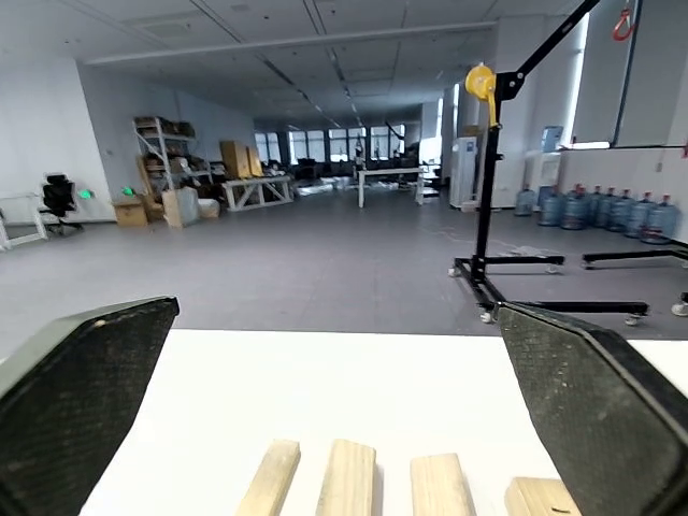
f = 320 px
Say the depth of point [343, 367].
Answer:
380mm.
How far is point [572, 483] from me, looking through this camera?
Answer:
64mm.
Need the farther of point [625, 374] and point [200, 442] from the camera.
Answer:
Point [200, 442].
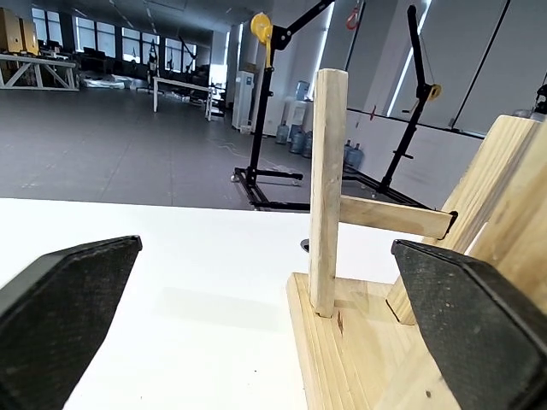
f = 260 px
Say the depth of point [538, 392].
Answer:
46mm.
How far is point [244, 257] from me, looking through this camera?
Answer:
360mm.
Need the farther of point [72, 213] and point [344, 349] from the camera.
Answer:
Point [72, 213].
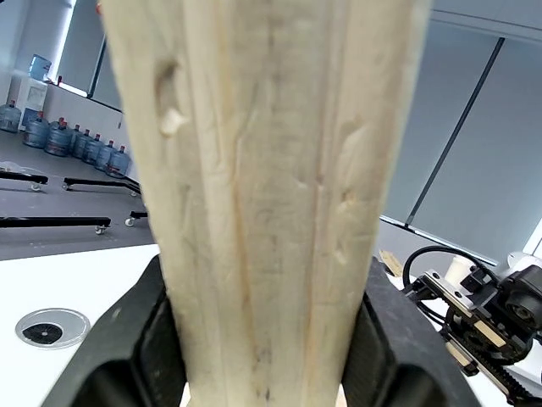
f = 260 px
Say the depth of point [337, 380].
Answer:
67mm.
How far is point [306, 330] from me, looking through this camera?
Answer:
61mm.
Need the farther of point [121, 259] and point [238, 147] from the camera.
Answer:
Point [121, 259].
